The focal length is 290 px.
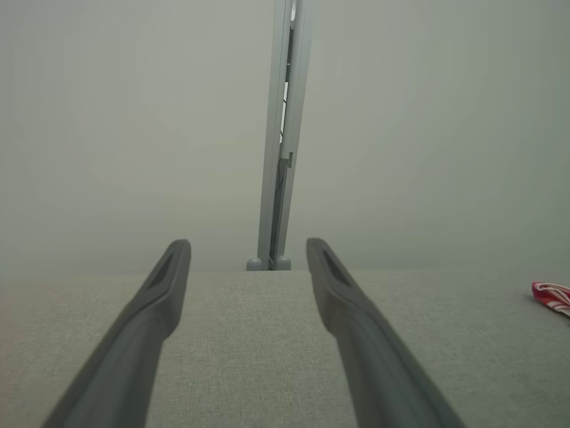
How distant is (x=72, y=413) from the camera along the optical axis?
0.043m

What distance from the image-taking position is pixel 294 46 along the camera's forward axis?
58.9cm

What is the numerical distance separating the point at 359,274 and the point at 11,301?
1.537 feet

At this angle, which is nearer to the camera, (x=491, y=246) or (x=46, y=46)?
(x=46, y=46)

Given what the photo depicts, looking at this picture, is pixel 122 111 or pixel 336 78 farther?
pixel 336 78

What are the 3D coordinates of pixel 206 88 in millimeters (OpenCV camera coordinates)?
(-154, -244, 565)

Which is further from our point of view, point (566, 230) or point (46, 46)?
point (566, 230)

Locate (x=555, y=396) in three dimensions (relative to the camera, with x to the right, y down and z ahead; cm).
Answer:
(23.7, 15.9, 25.8)

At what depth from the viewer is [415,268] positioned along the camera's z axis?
0.833 meters

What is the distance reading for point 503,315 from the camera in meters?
0.378

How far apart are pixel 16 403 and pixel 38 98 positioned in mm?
551

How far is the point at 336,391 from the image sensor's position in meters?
0.237

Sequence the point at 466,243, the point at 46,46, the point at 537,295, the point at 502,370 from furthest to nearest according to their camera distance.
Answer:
the point at 466,243, the point at 46,46, the point at 537,295, the point at 502,370

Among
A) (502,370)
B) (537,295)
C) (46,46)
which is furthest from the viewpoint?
(46,46)

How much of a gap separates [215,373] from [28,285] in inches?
11.77

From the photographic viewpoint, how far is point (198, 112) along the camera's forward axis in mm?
576

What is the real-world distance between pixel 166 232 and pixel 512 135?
848 mm

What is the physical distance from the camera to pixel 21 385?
0.659ft

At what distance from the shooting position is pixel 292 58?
0.596 meters

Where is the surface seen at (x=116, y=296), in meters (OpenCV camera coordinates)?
(-0.207, 0.101, 0.333)

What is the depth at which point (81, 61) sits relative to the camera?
1.643 feet

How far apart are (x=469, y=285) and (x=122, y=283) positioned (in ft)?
1.641

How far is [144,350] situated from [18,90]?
2.265 feet
